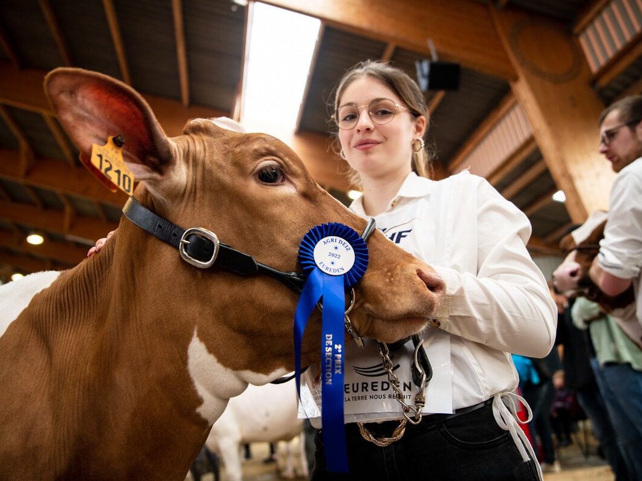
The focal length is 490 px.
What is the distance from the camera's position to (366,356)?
1399 millimetres

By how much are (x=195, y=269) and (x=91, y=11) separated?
7.36m

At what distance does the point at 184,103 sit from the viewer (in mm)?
8576

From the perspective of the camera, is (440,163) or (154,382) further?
(440,163)

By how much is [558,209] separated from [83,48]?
10.7 m

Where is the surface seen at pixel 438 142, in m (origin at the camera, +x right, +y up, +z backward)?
(2.10, 1.75, -8.82)

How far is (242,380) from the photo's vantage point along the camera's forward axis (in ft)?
4.25

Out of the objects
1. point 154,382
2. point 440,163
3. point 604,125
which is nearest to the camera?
point 154,382

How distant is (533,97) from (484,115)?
2310mm

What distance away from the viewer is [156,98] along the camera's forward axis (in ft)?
29.1

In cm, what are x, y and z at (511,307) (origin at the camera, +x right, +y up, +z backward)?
(48, -17, -123)

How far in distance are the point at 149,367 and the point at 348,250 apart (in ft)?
1.93

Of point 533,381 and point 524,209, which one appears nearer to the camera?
point 533,381

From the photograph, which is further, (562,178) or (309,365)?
(562,178)

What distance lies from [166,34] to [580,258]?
22.3 ft

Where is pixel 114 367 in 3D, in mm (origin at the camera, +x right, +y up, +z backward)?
(-537, -329, -1268)

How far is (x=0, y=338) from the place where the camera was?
4.56 ft

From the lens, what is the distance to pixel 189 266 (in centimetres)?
126

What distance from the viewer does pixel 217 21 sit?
6.91m

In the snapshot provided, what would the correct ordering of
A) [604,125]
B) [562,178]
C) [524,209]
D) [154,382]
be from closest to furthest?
1. [154,382]
2. [604,125]
3. [562,178]
4. [524,209]

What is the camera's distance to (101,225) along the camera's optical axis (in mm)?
15464

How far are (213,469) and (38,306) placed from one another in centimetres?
537

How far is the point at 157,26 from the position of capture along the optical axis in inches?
285
